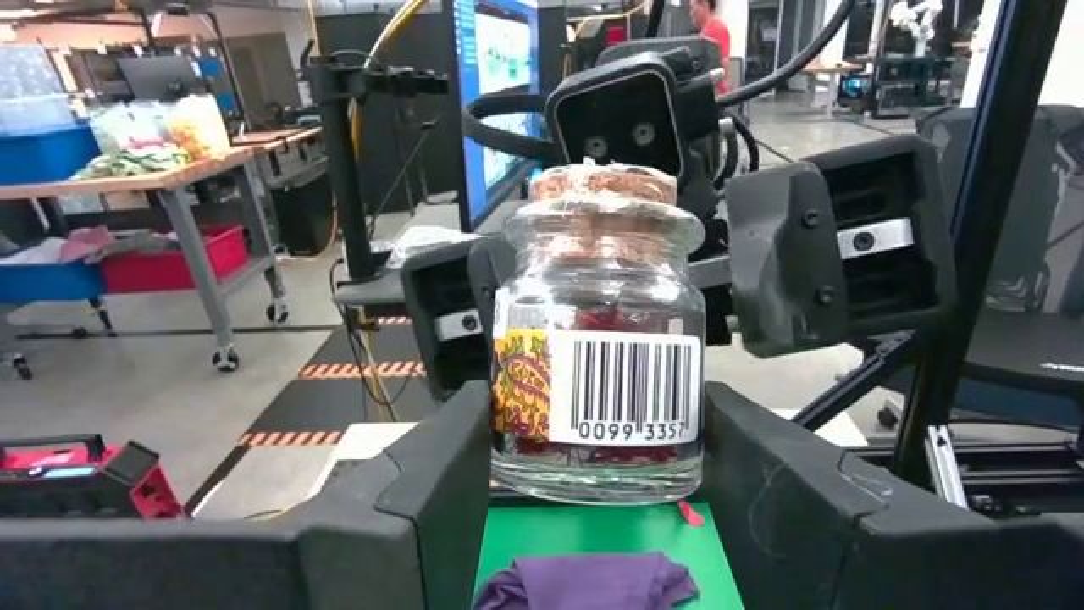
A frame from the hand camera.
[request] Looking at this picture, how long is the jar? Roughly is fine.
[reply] Around 2 inches.
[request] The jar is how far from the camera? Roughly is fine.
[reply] Around 3 inches.
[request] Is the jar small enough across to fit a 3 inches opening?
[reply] Yes.
